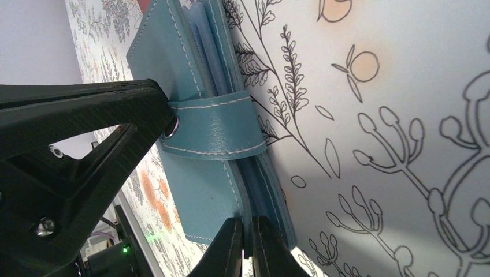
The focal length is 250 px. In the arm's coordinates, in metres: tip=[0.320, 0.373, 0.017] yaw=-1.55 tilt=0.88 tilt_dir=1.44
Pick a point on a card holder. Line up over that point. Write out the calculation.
Card holder: pixel (223, 183)
Where the gripper would land: (270, 218)
Error right in the picture: about -0.008 m
Error up in the picture: about 0.019 m
Picture right, in the arm's axes = (cos(yaw), sin(yaw)) = (cos(-1.55), sin(-1.55)) = (0.021, -1.000)
Picture up, in the arm's axes = (-sin(yaw), cos(yaw)) = (1.000, 0.021)
Move = error right * picture right + error up * picture up = -0.008 * (0.021, -1.000) + 0.019 * (1.000, 0.021) = (0.019, 0.008) m
New position = tip + move = (0.320, 0.373) + (0.019, 0.008) = (0.339, 0.381) m
Length of the move = sqrt(0.019^2 + 0.008^2) = 0.021 m
Lined up before moving (within 0.02 m)? 0.021 >= 0.02, so no
